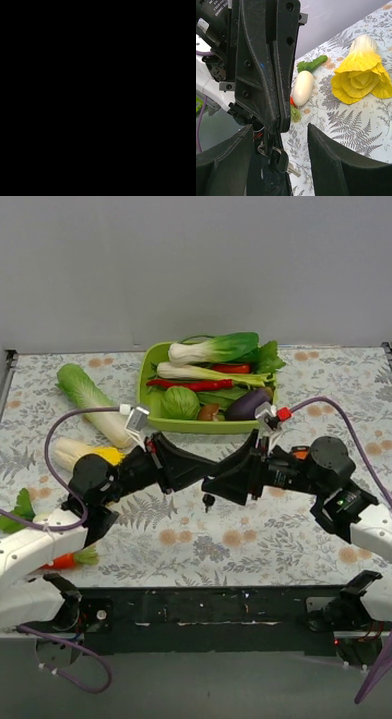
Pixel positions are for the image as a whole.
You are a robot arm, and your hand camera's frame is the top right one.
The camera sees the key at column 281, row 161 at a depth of 14.8cm.
